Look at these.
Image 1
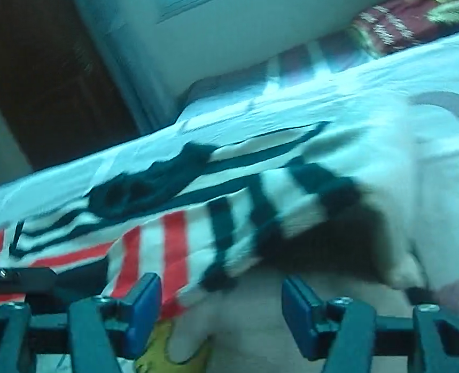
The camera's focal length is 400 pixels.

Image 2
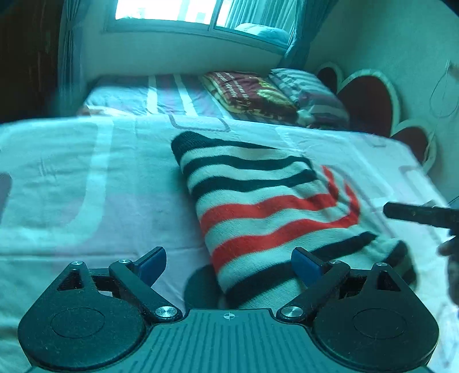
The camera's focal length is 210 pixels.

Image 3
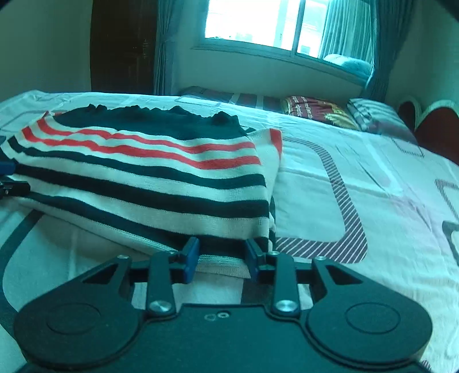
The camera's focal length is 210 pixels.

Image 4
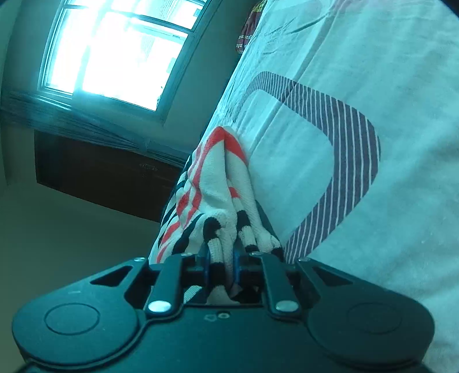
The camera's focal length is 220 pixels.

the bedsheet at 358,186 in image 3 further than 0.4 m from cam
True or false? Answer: False
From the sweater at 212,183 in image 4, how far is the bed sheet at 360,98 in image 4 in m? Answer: 0.11 m
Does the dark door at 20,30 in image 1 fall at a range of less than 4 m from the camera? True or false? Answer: True
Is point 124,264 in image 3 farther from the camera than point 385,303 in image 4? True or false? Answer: True
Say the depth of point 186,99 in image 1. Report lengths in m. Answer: 1.95 m
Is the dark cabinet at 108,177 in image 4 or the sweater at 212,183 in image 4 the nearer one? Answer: The sweater
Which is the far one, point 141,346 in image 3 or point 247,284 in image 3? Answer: Point 247,284 in image 3
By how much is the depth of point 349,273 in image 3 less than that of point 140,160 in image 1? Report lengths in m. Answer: 0.42 m
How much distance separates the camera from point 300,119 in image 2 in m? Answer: 1.27 m
